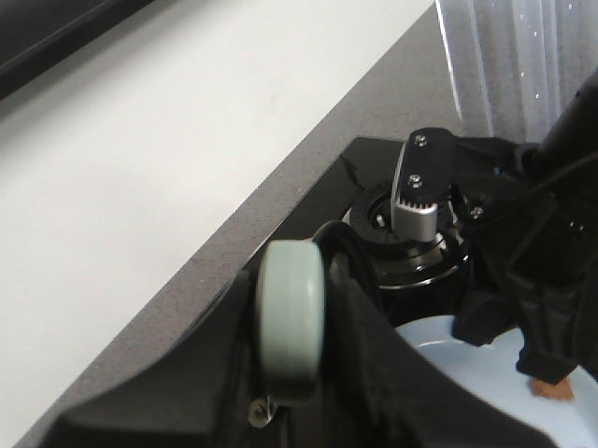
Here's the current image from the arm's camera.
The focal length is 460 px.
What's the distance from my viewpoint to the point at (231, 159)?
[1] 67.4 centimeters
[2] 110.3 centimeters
1
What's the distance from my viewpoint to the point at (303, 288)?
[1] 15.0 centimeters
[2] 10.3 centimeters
2
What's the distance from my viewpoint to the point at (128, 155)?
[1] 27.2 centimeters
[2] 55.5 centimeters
2
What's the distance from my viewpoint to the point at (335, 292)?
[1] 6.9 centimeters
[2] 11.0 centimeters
2
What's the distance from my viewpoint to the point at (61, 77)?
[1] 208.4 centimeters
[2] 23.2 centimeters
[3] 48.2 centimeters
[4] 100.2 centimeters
3
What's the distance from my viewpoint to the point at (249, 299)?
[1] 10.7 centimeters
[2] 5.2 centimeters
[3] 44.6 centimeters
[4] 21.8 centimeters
1
